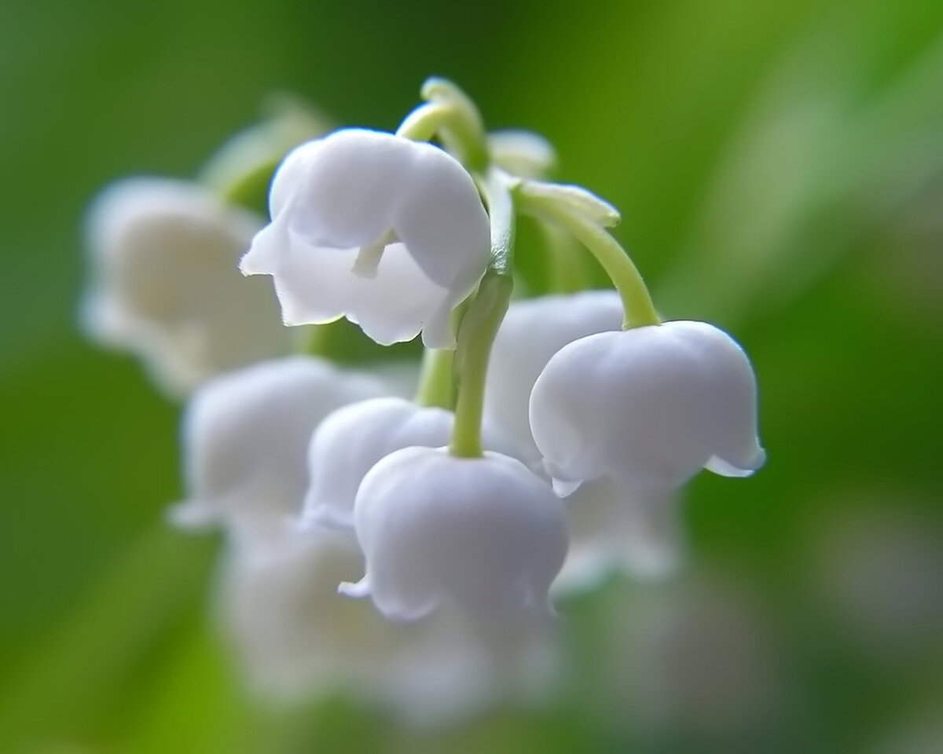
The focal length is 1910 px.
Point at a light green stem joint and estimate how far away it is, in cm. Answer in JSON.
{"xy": [477, 359], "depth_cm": 6.6}
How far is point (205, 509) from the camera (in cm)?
8.3
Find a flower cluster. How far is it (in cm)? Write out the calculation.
Location: (468, 423)
Opposite edges: (105, 192), (662, 569)
Apparent size = √((662 - 105)² + (569 - 192)²) = 673 px
Physical size ≈ 2.5 cm
Distance = focal length · physical size / apparent size = 1910 · 2.5 / 673 = 7.1 cm
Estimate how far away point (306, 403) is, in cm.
8.2
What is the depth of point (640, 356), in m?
0.07
